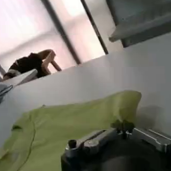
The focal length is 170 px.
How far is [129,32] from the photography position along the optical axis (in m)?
1.066

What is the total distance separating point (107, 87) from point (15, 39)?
7.161 ft

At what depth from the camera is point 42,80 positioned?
2.457ft

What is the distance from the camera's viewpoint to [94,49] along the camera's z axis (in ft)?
6.356

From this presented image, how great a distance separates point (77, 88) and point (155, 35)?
3.707 ft

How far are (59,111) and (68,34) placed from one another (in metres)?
1.687

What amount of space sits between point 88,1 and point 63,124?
62.17 inches

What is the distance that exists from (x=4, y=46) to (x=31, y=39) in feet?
1.466

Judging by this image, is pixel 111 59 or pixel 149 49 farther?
pixel 111 59

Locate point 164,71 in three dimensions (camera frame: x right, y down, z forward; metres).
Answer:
(0.162, -0.029, 0.328)

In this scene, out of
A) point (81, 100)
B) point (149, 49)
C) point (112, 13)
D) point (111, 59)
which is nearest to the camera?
point (81, 100)

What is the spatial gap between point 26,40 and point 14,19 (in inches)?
9.98

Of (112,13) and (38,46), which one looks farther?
(38,46)

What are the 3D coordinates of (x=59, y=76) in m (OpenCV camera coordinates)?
(-0.095, -0.035, 0.687)

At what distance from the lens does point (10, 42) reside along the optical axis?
2.360 meters

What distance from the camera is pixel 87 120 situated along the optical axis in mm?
309

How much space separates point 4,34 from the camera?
2.327 m

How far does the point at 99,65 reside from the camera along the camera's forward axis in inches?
22.25

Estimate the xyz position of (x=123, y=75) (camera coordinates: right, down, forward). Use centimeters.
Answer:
(9.4, -2.5, 40.8)

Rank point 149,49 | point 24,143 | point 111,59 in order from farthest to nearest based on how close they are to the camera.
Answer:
point 111,59, point 149,49, point 24,143

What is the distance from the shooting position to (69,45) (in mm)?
2016

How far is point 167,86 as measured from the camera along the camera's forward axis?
0.926 ft
